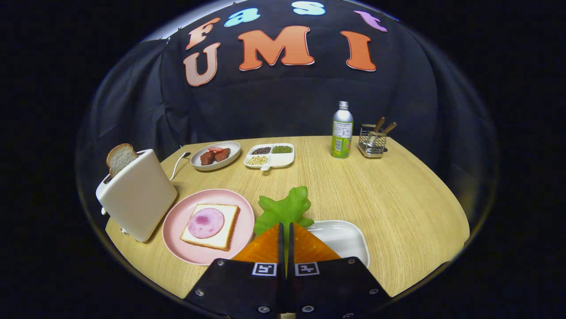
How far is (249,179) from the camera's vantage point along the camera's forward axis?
402 mm

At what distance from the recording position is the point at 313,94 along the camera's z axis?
61.0 cm

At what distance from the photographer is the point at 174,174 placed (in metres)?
0.42

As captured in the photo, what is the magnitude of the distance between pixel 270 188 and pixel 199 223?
20.1 cm

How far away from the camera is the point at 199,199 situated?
0.29 meters

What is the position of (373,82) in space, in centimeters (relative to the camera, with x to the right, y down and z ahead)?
(42.2, -46.3, 49.8)

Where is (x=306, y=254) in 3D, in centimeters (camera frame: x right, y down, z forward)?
(1.3, 7.0, 8.2)

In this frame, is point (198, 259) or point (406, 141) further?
point (406, 141)

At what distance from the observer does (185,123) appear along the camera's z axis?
2.811 feet

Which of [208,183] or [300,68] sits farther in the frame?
[300,68]

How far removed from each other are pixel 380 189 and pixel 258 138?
1.947 feet

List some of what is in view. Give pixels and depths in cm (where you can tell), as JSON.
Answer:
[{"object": "toaster", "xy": [139, 197]}, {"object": "pink plate", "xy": [177, 221], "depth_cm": 23.0}, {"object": "bread", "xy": [223, 237], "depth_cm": 19.3}, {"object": "white tray", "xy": [349, 241], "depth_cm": 18.7}]

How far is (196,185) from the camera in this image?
382 millimetres

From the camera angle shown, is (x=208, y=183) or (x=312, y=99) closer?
(x=208, y=183)

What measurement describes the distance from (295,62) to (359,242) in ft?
2.54

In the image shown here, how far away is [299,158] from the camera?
1.633ft

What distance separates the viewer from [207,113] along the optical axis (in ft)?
2.52

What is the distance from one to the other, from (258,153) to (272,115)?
31.6 centimetres
